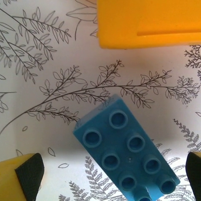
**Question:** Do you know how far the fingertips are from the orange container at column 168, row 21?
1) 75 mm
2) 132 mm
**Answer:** 1)

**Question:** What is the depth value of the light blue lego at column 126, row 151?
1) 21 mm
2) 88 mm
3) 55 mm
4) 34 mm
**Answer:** 2)

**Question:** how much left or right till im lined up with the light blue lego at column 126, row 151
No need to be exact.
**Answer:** Right 7 mm

